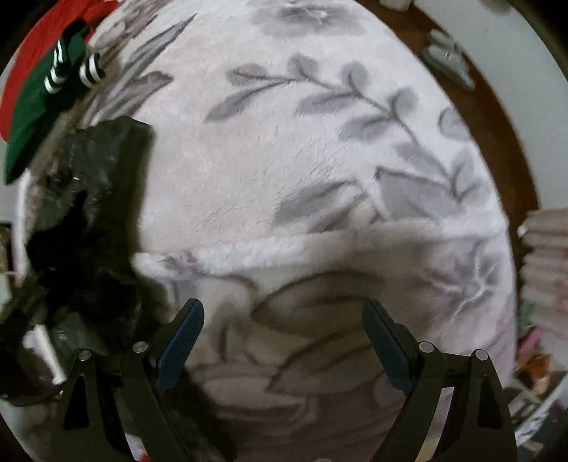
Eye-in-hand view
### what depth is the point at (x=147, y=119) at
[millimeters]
About 202 millimeters.

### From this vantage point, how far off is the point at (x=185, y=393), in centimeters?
About 17.8 centimeters.

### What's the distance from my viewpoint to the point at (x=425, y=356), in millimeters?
About 62 millimeters.

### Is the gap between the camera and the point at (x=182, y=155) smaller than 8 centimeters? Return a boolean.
False

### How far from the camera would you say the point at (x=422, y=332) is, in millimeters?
About 158 millimeters.

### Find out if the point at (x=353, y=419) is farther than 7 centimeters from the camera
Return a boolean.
True

